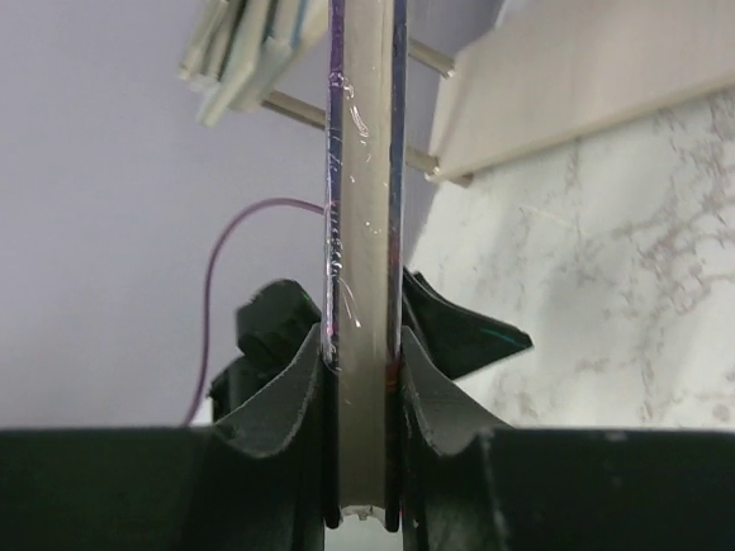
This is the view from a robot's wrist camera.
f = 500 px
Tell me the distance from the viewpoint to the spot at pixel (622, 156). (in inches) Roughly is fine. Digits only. 21
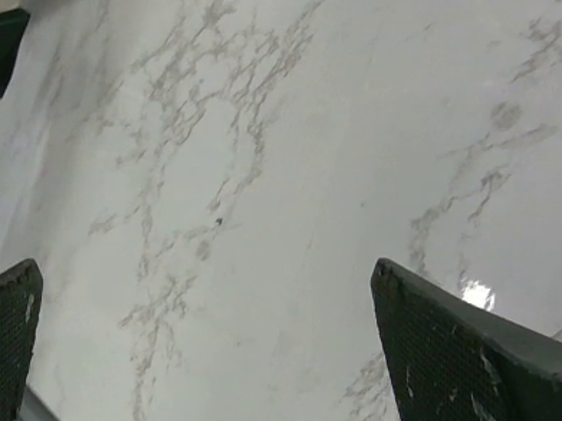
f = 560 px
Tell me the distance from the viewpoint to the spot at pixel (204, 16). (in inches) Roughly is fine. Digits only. 17
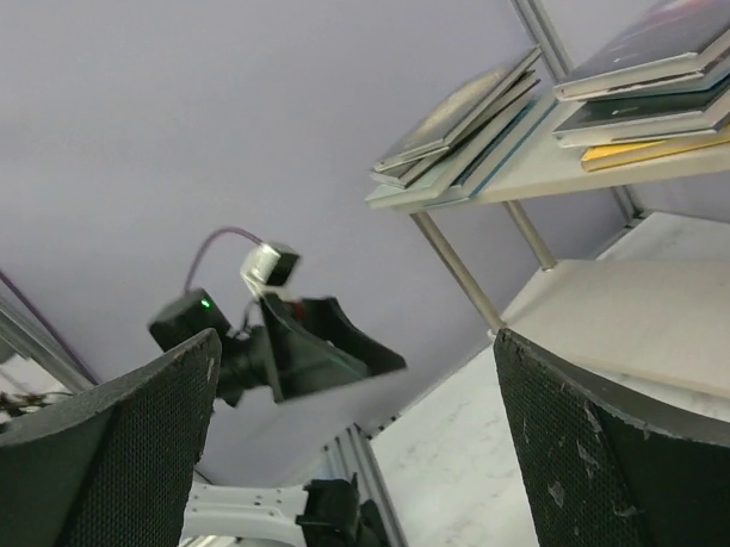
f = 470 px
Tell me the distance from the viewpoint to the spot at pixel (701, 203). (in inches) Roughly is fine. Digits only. 31
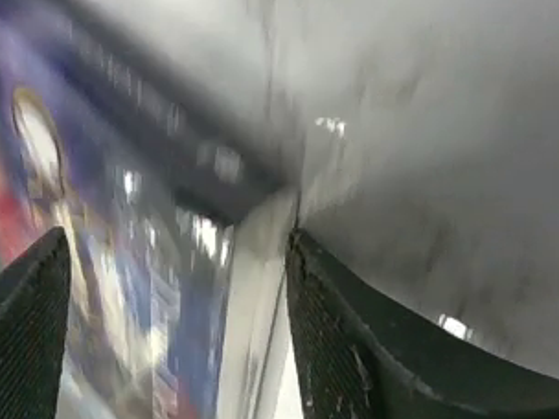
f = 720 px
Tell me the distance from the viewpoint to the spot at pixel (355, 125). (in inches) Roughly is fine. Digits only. 5
